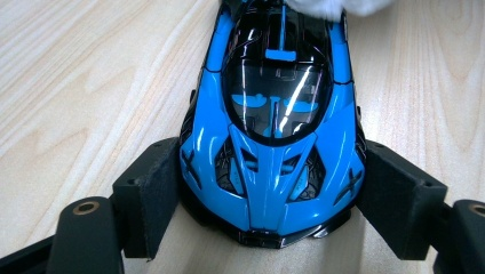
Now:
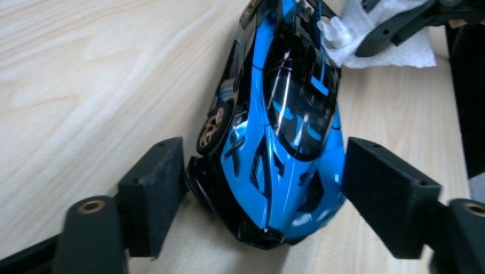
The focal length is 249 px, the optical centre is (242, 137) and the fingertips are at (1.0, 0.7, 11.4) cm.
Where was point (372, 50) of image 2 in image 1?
out of view
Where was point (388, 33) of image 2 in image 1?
out of view
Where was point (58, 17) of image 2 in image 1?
[63, 60]
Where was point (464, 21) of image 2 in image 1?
out of view
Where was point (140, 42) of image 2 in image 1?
[134, 58]
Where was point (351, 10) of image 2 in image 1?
out of view
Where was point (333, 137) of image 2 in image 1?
[340, 94]
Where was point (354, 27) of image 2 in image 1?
out of view
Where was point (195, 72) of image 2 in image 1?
[191, 69]
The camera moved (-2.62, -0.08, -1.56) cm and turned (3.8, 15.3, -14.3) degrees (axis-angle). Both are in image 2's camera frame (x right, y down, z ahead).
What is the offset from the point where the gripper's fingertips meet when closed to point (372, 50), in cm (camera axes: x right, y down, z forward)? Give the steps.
In image 1: out of view, so can't triangulate
Estimated depth ~ 14.4 cm
Right of the camera = (x - centre x) * depth / focal length = (372 - 242) * 14.4 / 249 = 7.5 cm
Down from the camera = (y - centre y) * depth / focal length = (50 - 137) * 14.4 / 249 = -5.0 cm
Offset = (right, down, depth) - fingertips = (7.5, -5.0, 14.4) - (1.0, 0.7, 11.4) = (6.5, -5.7, 3.0) cm
Between the fingers? no
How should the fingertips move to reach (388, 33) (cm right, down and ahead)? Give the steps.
In image 1: out of view, so can't triangulate
Estimated depth ~ 13.7 cm
Right of the camera = (x - centre x) * depth / focal length = (388 - 242) * 13.7 / 249 = 8.0 cm
Down from the camera = (y - centre y) * depth / focal length = (33 - 137) * 13.7 / 249 = -5.7 cm
Offset = (right, down, depth) - fingertips = (8.0, -5.7, 13.7) - (1.0, 0.7, 11.4) = (7.0, -6.4, 2.3) cm
Between the fingers? no
